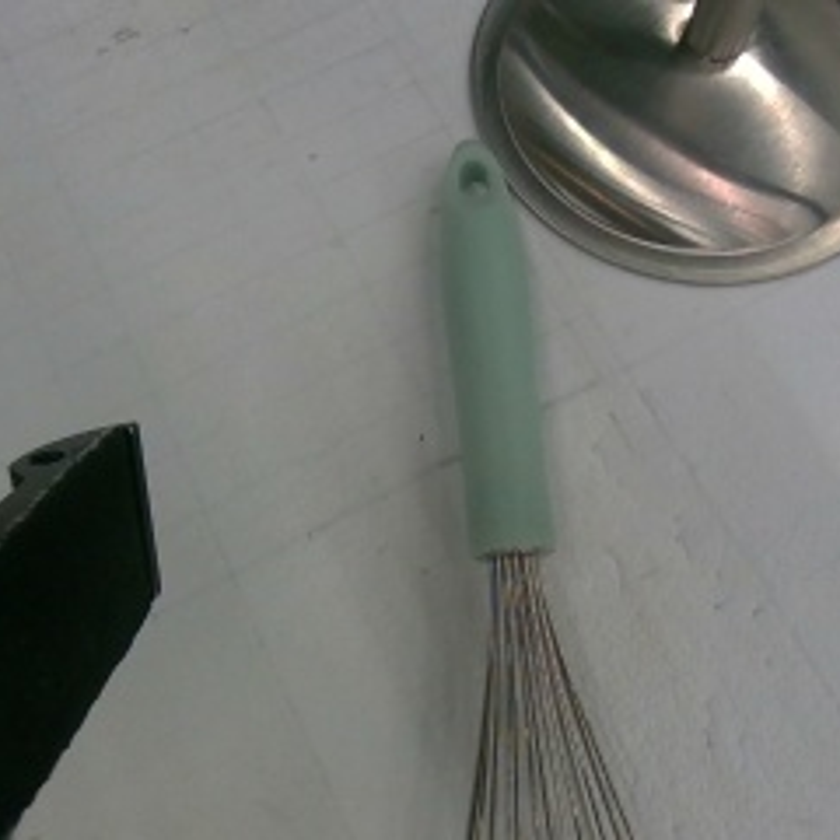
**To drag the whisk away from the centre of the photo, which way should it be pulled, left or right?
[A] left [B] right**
[B] right

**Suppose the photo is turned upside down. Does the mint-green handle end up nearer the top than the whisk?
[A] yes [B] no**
[B] no

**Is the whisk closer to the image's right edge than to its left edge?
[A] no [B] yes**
[B] yes

